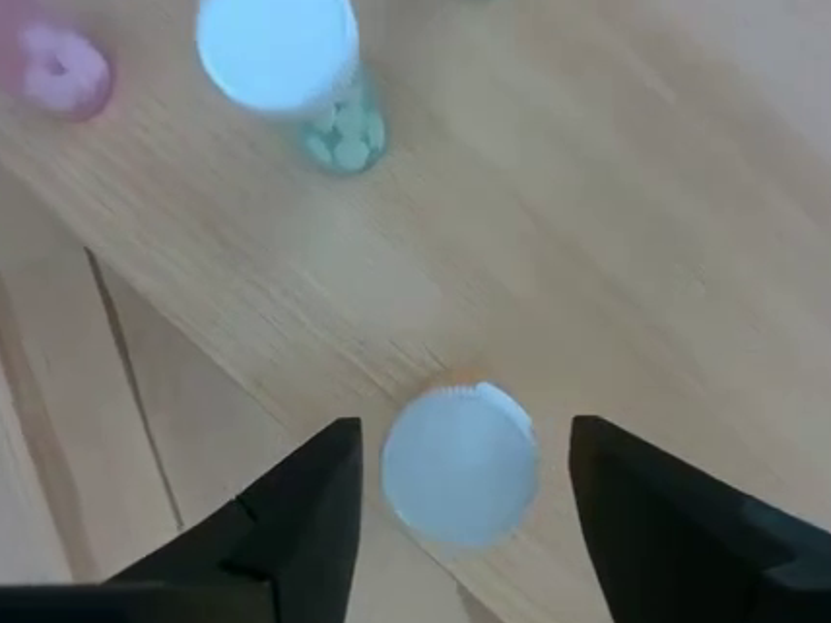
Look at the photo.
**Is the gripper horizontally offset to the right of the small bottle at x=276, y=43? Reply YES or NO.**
YES

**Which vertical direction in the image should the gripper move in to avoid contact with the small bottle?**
down

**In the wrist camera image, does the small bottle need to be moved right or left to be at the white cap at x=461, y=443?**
right

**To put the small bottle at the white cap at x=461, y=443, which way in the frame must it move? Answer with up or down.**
down

